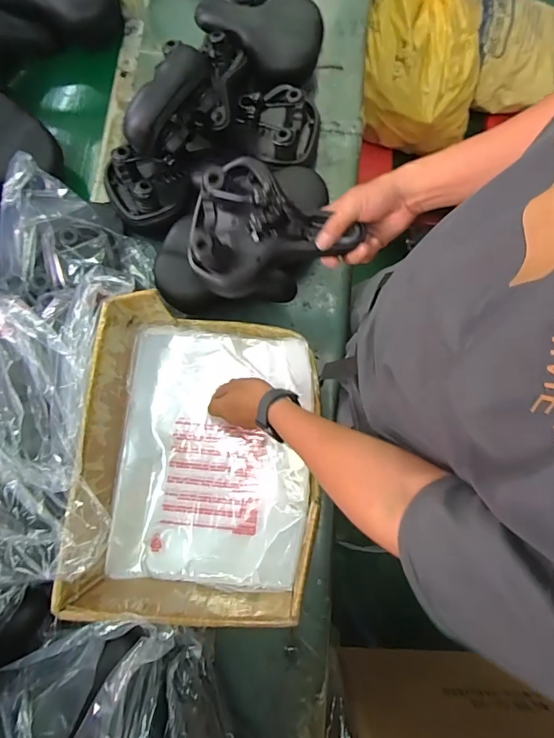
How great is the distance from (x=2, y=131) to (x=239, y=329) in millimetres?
558

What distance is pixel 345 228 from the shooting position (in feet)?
1.739

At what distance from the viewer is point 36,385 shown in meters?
0.537

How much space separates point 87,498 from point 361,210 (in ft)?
1.625

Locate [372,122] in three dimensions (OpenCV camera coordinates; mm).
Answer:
(337, -876, 1491)

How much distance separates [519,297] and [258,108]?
0.741m

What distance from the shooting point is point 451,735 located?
672 mm

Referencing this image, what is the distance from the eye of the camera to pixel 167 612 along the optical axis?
50.6 cm

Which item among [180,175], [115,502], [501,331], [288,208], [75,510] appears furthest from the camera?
[180,175]

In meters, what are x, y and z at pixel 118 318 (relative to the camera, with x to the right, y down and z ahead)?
(-0.231, -0.073, 0.612)

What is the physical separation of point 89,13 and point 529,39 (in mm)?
1542

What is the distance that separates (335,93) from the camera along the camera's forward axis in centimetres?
91.3

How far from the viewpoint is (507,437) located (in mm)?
224

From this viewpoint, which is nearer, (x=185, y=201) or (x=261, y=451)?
(x=261, y=451)

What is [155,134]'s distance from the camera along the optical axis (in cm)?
70.0

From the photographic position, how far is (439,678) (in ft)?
2.740

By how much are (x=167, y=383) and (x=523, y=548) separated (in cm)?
58.1

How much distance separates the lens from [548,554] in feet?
0.652

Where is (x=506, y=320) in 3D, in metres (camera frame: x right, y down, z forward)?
(0.127, -0.027, 0.232)

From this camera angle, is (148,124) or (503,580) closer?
(503,580)

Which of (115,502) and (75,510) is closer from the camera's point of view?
(75,510)

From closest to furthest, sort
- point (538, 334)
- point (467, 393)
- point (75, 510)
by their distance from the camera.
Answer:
point (538, 334), point (467, 393), point (75, 510)

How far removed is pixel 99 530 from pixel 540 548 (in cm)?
46.5
